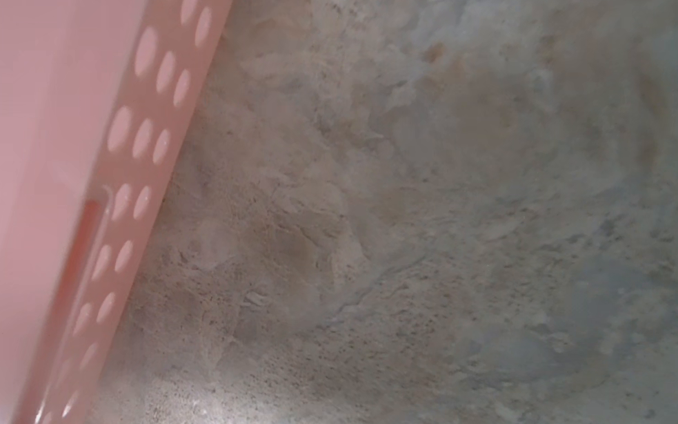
1. Measure how far the spot at pixel x=398, y=324 and the spot at pixel x=569, y=21 are from each other. Answer in cm.
~8.4 cm
2. From this vantage point, how far off is the spot at pixel x=424, y=380 (cm)?
~14.3 cm
3. How far is the spot at pixel x=490, y=10 located from the spot at pixel x=483, y=125 (cm)?
~2.7 cm
4. What depth would a depth sensor at the camera report for the spot at pixel x=483, y=125 (cm)?
~14.2 cm
5. Find the depth of the spot at pixel x=398, y=324. Answer in cm.
~14.3 cm
